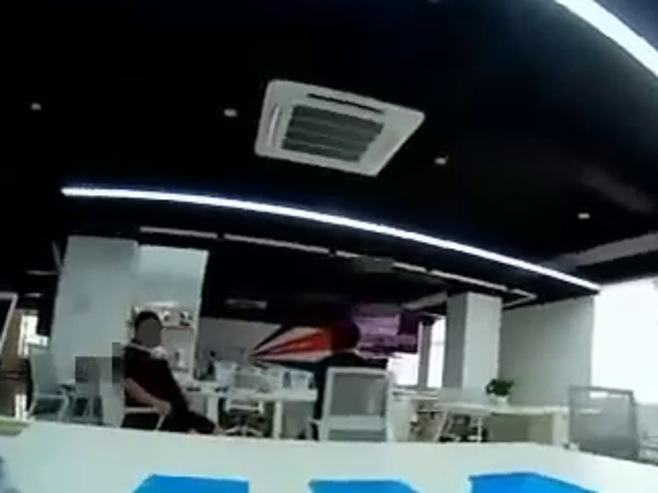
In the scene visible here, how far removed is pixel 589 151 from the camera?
2.56 meters

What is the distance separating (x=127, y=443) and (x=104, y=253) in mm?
4144

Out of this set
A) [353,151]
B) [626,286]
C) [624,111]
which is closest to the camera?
[624,111]

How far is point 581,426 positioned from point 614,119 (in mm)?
1896

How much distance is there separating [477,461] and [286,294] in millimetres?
4732

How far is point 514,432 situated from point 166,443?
14.308ft

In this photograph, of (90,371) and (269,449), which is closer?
(269,449)

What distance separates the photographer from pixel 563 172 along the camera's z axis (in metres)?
2.87

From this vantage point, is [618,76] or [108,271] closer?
[618,76]

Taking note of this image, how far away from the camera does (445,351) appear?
18.201 feet

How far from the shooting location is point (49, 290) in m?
4.10

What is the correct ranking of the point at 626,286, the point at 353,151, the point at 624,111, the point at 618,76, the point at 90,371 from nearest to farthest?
the point at 618,76, the point at 624,111, the point at 353,151, the point at 90,371, the point at 626,286

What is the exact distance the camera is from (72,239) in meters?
4.32

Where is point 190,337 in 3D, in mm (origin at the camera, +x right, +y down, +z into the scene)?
(-1327, 779, 3867)

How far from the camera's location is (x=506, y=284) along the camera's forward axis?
5.31 m

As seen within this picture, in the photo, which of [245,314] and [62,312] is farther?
[245,314]

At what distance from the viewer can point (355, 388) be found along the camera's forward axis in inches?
100.83

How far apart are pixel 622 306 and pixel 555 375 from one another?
1.31m

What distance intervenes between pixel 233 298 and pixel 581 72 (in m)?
4.51

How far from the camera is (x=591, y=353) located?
452.8 cm

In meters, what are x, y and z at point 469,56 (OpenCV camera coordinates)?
(0.660, -1.048, 2.035)

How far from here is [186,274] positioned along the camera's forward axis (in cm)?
411.2

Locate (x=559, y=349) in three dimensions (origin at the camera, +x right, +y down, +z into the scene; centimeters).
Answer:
(300.5, 124.4, 492.7)
